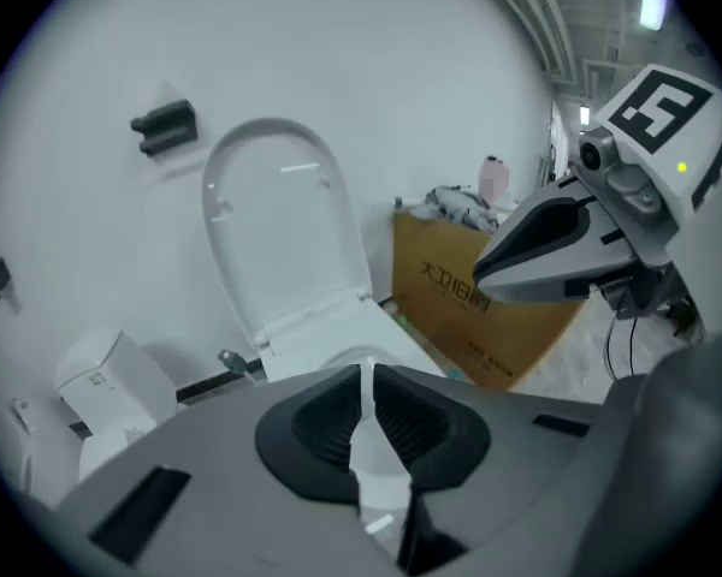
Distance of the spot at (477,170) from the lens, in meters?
0.914
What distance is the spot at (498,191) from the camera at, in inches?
24.1
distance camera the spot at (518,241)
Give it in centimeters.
11.0
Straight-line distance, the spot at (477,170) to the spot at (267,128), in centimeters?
121.9
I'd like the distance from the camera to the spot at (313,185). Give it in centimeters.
41.6
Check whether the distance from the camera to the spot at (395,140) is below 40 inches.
yes
